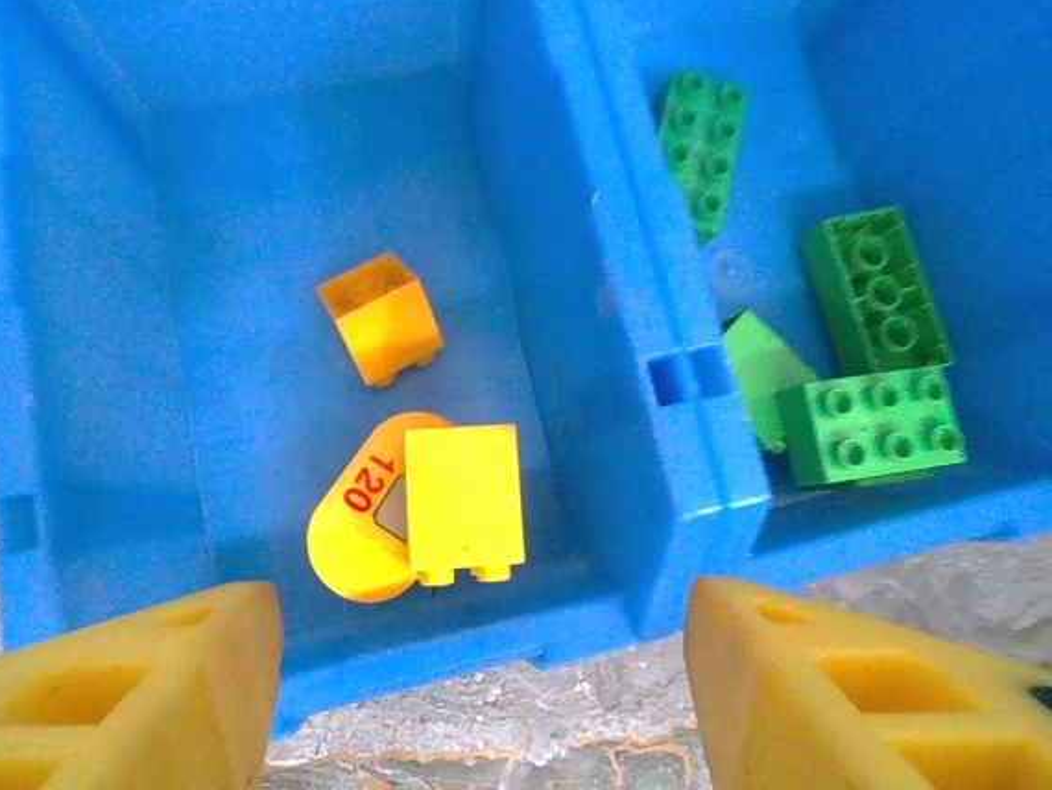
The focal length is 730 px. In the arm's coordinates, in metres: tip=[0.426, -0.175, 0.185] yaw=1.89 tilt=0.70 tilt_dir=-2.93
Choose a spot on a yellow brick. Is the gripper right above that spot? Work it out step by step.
Yellow brick: at (462, 501)
Spot straight below the gripper: (445, 573)
Offset right in the image ≈ 0.005 m
Offset up in the image ≈ 0.019 m
Image right, in the arm's axes = (cos(yaw), sin(yaw)) = (cos(1.89), sin(1.89)) = (-0.314, 0.949)
Image up, in the arm's axes = (-sin(yaw), cos(yaw)) = (-0.949, -0.314)
Move = offset right × image right + offset up × image up = 0.005 × (-0.314, 0.949) + 0.019 × (-0.949, -0.314) = (-0.020, -0.001) m
Target = tip + move = (0.426, -0.175) + (-0.020, -0.001) = (0.406, -0.176) m
Distance to move = √((-0.020)² + (-0.001)²) = 0.02002 m
Lined up (within 0.02 m)? 0.02002 ≥ 0.02, so no
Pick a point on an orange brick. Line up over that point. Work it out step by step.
Orange brick: at (377, 316)
Spot straight below the gripper: (445, 573)
Offset right in the image ≈ -0.022 m
Offset up in the image ≈ 0.081 m
Image right, in the arm's axes = (cos(yaw), sin(yaw)) = (cos(1.89), sin(1.89)) = (-0.314, 0.949)
Image up, in the arm's axes = (-sin(yaw), cos(yaw)) = (-0.949, -0.314)
Move = offset right × image right + offset up × image up = -0.022 × (-0.314, 0.949) + 0.081 × (-0.949, -0.314) = (-0.070, -0.046) m
Target = tip + move = (0.426, -0.175) + (-0.070, -0.046) = (0.356, -0.221) m
Distance to move = √((-0.070)² + (-0.046)²) = 0.084 m
Lined up to begin with (within 0.02 m)? 0.084 ≥ 0.02, so no
